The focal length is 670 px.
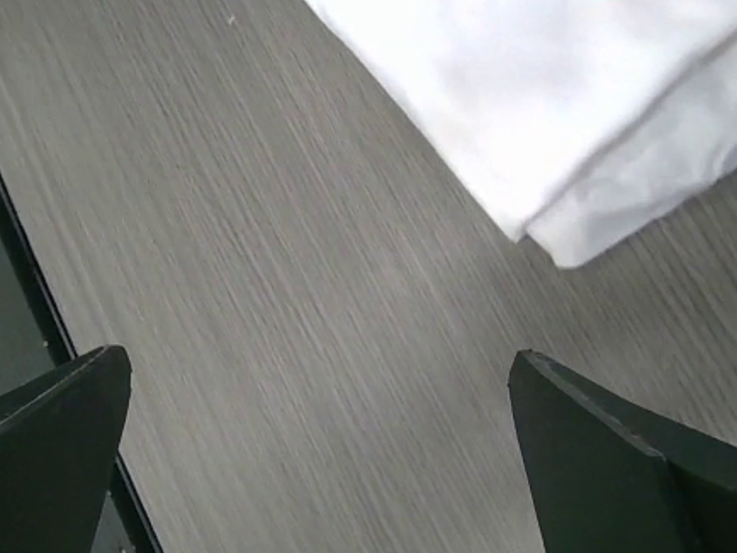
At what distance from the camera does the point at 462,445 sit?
0.266 metres

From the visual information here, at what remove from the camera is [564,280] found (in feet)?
0.801

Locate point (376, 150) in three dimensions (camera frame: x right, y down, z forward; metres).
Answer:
(0.003, -0.051, 0.271)

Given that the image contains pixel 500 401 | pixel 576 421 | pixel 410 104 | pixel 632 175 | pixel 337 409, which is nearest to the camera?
pixel 576 421

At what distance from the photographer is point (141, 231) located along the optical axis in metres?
0.328

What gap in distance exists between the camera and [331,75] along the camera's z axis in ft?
0.908

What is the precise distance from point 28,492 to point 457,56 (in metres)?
0.184

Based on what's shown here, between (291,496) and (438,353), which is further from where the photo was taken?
(291,496)

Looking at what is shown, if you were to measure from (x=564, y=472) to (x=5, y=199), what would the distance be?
0.371 metres

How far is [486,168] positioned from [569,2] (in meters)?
0.056

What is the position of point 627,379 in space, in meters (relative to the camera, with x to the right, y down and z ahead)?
(0.091, 0.036, 0.238)

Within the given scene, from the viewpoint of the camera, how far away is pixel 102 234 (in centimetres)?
34.0

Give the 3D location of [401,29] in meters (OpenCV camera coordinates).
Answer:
(0.011, -0.085, 0.231)

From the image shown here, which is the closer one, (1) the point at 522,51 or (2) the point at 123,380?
(2) the point at 123,380

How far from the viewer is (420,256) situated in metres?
0.267

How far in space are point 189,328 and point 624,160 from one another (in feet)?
0.683

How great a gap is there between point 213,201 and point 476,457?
0.163 m

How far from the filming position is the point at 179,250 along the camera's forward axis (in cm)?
31.9

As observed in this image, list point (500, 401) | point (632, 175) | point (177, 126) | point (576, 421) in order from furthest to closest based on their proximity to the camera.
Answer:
point (177, 126) > point (500, 401) > point (632, 175) > point (576, 421)

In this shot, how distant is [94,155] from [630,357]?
27.1cm

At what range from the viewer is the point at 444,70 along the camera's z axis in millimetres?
226

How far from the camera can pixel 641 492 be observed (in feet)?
0.297
